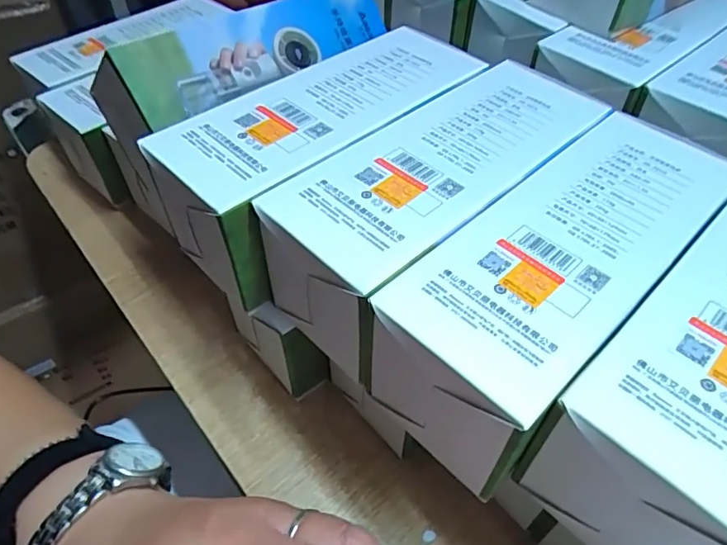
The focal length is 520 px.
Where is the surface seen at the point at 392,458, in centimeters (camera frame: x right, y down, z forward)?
(1.6, 10.3, 28.8)

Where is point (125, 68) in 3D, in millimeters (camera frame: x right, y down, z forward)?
(-119, -102, 267)

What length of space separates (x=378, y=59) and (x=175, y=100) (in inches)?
4.45

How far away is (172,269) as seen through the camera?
1.239 ft

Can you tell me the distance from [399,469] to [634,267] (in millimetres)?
165

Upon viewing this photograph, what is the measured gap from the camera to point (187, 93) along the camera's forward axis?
0.282 meters

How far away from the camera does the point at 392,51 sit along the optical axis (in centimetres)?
30.2

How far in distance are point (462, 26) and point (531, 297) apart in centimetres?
28.5

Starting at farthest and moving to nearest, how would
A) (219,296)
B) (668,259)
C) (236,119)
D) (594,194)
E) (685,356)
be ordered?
(219,296) > (236,119) > (594,194) > (668,259) > (685,356)

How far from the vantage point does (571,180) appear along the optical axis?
0.750ft

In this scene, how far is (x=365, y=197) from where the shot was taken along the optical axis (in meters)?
0.218

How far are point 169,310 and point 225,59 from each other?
16.7 centimetres

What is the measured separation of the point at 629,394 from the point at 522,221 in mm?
79

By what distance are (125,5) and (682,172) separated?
512 mm

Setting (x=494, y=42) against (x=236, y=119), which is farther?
(x=494, y=42)

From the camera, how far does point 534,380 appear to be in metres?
0.164

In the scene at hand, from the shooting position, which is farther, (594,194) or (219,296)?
(219,296)

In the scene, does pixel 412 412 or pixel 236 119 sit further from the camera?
pixel 236 119

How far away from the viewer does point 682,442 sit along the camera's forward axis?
14.8cm

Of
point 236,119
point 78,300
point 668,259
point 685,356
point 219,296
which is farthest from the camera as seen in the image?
point 78,300

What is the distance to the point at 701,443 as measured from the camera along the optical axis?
14.8cm

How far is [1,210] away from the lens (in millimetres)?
700

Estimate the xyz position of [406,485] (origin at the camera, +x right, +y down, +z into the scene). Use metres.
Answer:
(0.023, 0.114, 0.280)
